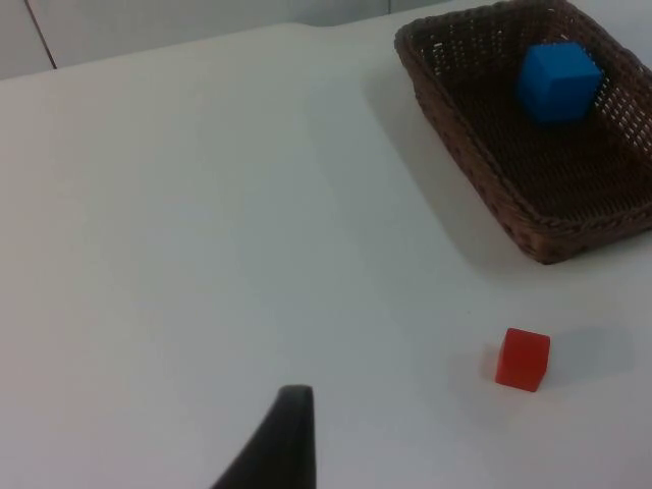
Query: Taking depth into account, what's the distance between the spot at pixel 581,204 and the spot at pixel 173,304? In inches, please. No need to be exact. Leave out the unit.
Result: 14
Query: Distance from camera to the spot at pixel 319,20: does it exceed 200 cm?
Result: no
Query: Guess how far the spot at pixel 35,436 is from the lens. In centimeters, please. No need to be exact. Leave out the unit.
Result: 43
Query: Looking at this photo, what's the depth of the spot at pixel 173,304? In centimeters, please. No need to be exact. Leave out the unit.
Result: 50
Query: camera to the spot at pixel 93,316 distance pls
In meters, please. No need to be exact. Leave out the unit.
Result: 0.50
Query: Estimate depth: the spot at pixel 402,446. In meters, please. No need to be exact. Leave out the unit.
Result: 0.42
